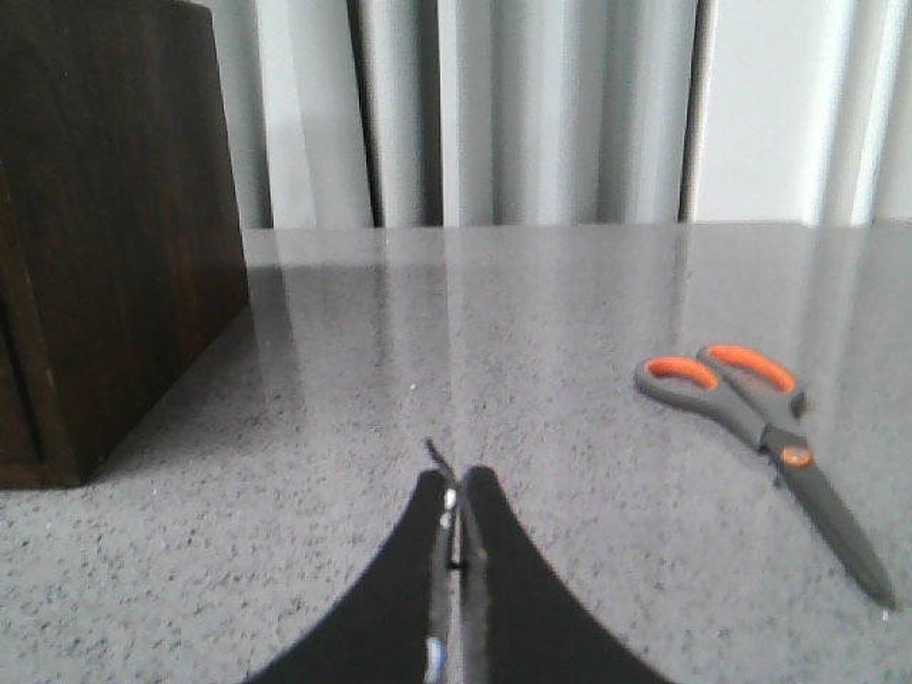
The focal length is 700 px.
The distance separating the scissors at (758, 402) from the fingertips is 10.4 in.
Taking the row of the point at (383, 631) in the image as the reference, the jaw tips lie above it.
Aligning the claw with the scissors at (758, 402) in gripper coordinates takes 5.8 in to the right and 3.3 in down.
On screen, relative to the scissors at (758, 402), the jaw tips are lower.
